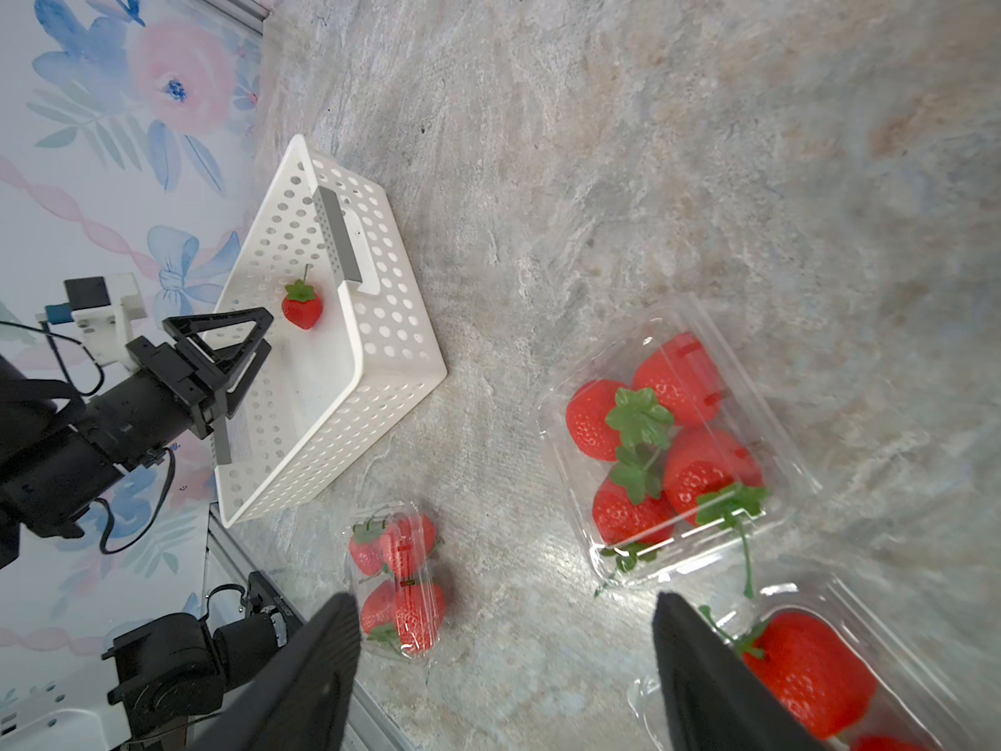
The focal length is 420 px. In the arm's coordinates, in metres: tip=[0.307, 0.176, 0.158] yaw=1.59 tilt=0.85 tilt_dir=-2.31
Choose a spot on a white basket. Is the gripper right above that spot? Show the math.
White basket: at (358, 358)
Spot straight below the gripper: (681, 520)
Gap right in the picture ≈ -0.178 m
Gap up in the picture ≈ 0.073 m
Picture right, in the arm's axes = (cos(yaw), sin(yaw)) = (cos(1.59), sin(1.59)) = (-0.019, 1.000)
Picture up, in the arm's axes = (-sin(yaw), cos(yaw)) = (-1.000, -0.019)
Move = gap right × picture right + gap up × picture up = -0.178 × (-0.019, 1.000) + 0.073 × (-1.000, -0.019) = (-0.070, -0.179) m
Target = tip + move = (0.307, 0.176) + (-0.070, -0.179) = (0.237, -0.003) m
Distance to move = √((-0.070)² + (-0.179)²) = 0.192 m
Lined up (within 0.02 m)? 0.192 ≥ 0.02, so no
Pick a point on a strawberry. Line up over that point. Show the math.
Strawberry: at (679, 371)
Spot straight below the gripper: (681, 520)
Gap right in the picture ≈ 0.002 m
Gap up in the picture ≈ 0.060 m
Picture right, in the arm's axes = (cos(yaw), sin(yaw)) = (cos(1.59), sin(1.59)) = (-0.019, 1.000)
Picture up, in the arm's axes = (-sin(yaw), cos(yaw)) = (-1.000, -0.019)
Move = gap right × picture right + gap up × picture up = 0.002 × (-0.019, 1.000) + 0.060 × (-1.000, -0.019) = (-0.060, 0.001) m
Target = tip + move = (0.307, 0.176) + (-0.060, 0.001) = (0.247, 0.177) m
Distance to move = √((-0.060)² + 0.001²) = 0.060 m
Lined up already (within 0.02 m)? 0.060 ≥ 0.02, so no
